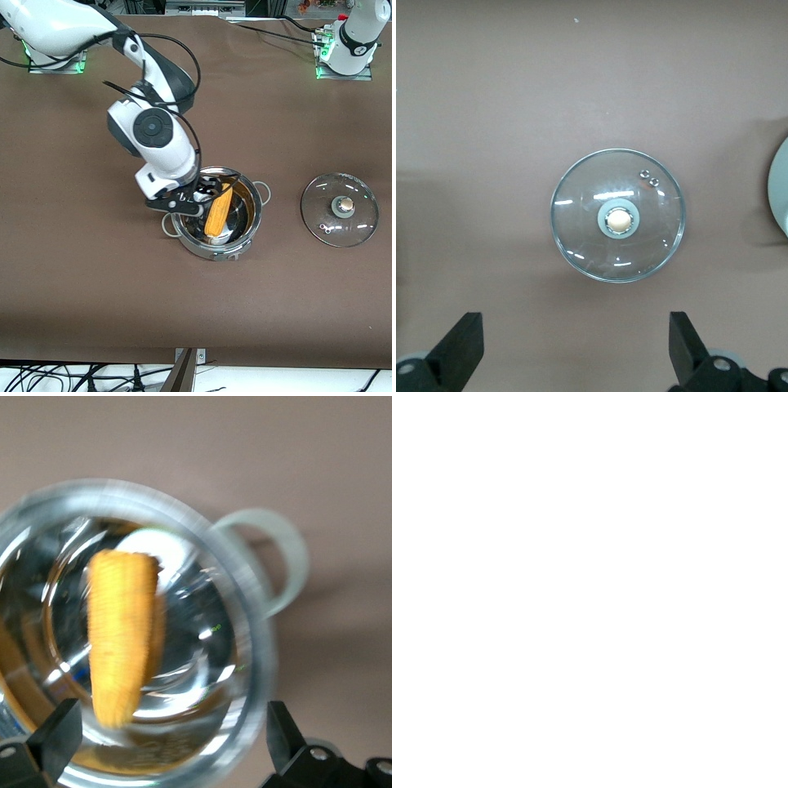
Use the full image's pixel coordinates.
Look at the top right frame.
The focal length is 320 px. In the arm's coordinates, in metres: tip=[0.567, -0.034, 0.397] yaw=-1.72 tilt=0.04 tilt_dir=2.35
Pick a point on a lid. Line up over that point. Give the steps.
Lid: pixel (617, 215)
Where the gripper would land: (596, 208)
Error right in the image ≈ 0.036 m
Error up in the image ≈ -0.005 m
Image right, in the arm's axes = (cos(yaw), sin(yaw)) = (cos(-1.72), sin(-1.72)) = (-0.149, -0.989)
Image up, in the arm's axes = (-sin(yaw), cos(yaw)) = (0.989, -0.149)
Move = error right · image right + error up · image up = 0.036 · (-0.149, -0.989) + (-0.005) · (0.989, -0.149) = (-0.010, -0.035) m
New position = tip + move = (0.567, -0.034) + (-0.010, -0.035) = (0.557, -0.069) m
Distance to move = √((-0.010)² + (-0.035)²) = 0.036 m
Lined up before the move (within 0.02 m)? 0.036 ≥ 0.02, so no
